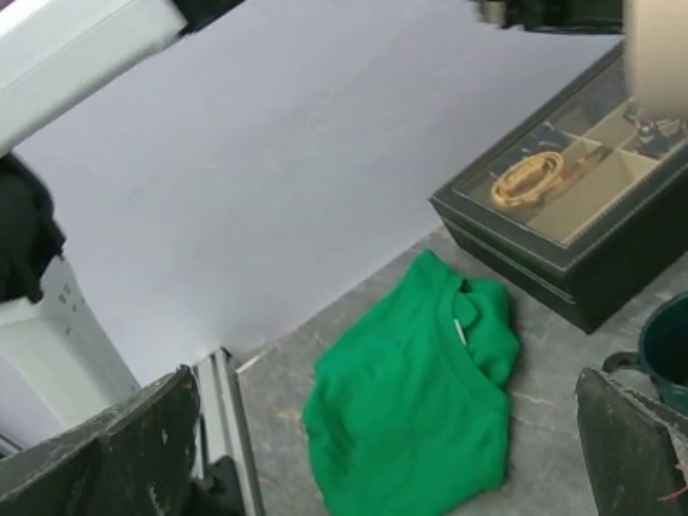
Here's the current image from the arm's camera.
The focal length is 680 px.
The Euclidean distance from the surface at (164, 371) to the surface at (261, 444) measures 0.25 m.
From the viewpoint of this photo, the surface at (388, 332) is 0.68 m away.
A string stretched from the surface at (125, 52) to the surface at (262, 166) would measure 0.49 m.
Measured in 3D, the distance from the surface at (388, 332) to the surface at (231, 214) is 0.28 m.
